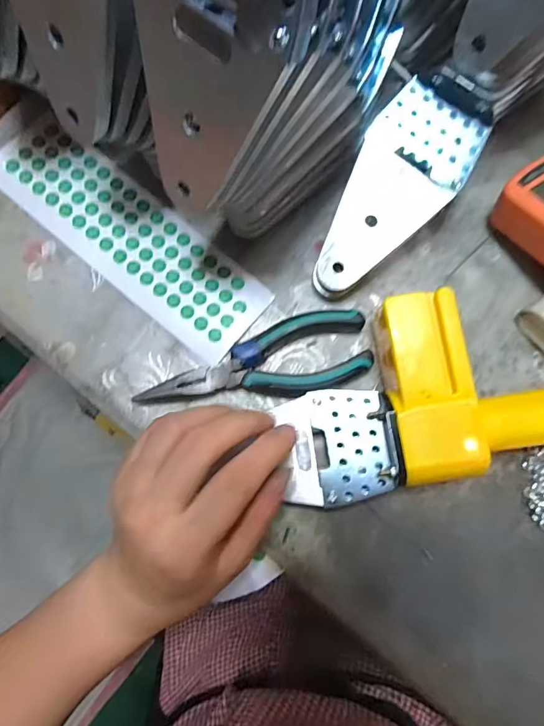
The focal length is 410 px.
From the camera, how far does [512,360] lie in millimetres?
296

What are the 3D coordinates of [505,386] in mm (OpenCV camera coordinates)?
(167, 17, 292)

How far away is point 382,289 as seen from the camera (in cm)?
30.1

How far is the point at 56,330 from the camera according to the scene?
0.29 meters

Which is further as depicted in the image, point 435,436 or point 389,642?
point 389,642

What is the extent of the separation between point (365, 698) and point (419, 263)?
35.4 cm

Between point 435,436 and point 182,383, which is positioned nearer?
point 435,436

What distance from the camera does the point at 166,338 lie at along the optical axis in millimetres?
289

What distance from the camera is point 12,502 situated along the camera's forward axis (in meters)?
1.01

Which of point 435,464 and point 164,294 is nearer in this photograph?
point 435,464

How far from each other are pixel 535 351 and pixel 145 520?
284 mm

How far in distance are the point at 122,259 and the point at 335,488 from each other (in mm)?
216

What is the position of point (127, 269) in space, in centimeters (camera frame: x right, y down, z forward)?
(-10.4, -6.7, 29.5)

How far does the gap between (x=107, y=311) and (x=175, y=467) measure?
15.3 centimetres

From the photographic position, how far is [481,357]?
29.6 centimetres

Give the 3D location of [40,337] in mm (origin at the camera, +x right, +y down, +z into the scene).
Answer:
(-163, -18, 287)

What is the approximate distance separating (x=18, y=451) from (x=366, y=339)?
40.72 inches

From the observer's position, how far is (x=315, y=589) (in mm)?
269

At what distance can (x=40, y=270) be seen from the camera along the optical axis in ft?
0.96

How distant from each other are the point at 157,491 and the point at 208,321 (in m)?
0.13

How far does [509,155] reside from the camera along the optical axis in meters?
0.33
